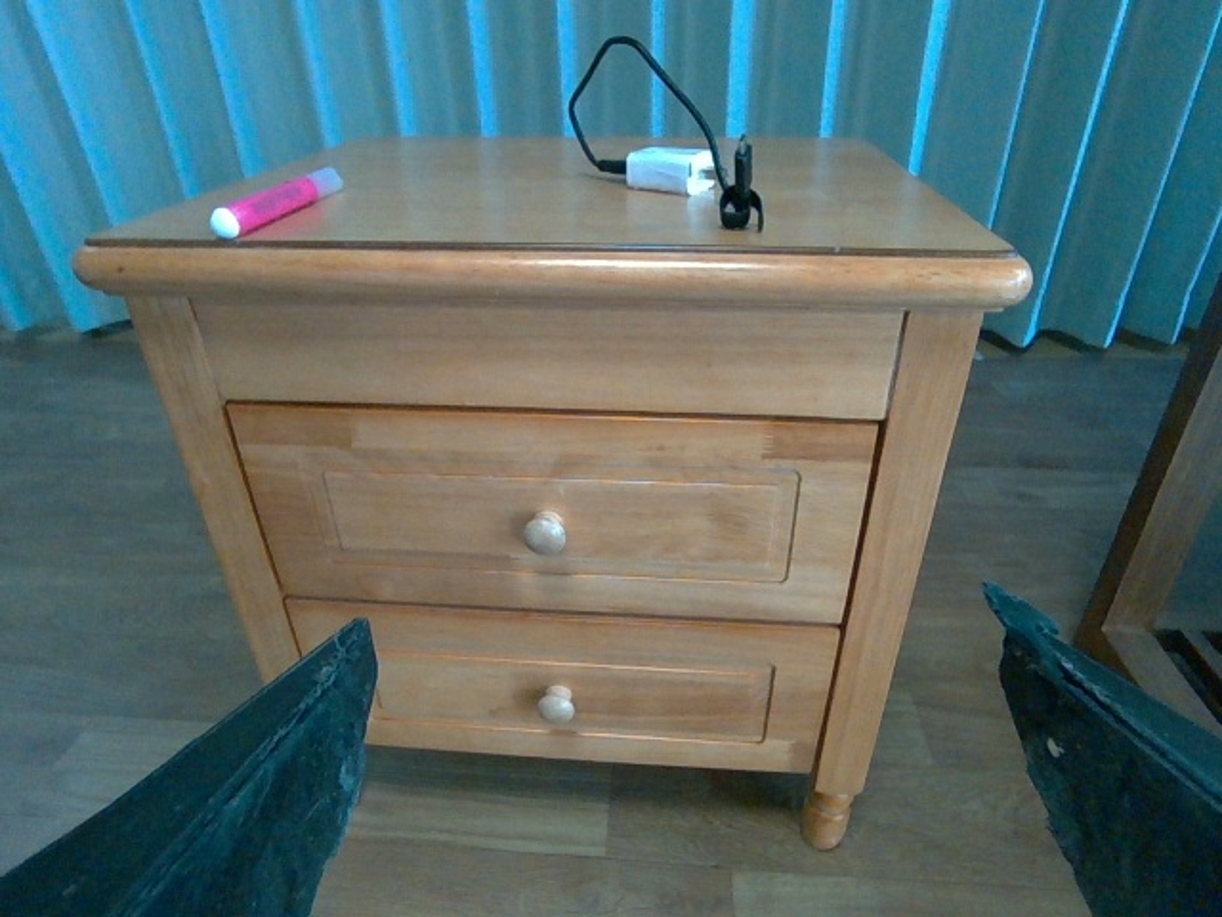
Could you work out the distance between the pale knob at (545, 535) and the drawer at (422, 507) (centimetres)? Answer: 8.0 centimeters.
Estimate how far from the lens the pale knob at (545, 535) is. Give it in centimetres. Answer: 43.9 centimeters.
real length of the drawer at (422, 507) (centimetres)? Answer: 36.5 centimeters.
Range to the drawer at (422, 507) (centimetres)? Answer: 46.0 centimeters.
